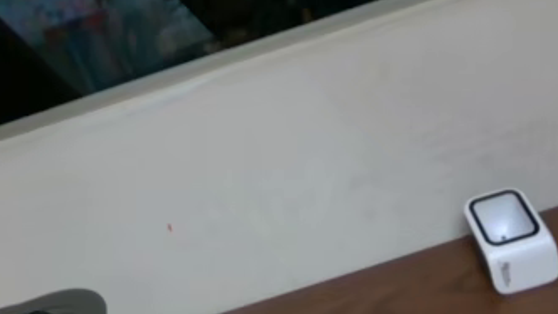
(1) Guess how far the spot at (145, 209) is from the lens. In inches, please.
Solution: Estimated at 30.8 in.
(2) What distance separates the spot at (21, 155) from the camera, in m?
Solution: It's about 0.747 m away.
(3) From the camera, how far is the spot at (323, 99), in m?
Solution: It's 0.737 m away.
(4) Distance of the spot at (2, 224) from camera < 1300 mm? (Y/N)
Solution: Y
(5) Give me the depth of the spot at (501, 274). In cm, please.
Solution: Its depth is about 67.7 cm.
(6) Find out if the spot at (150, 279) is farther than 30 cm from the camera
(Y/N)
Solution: Y
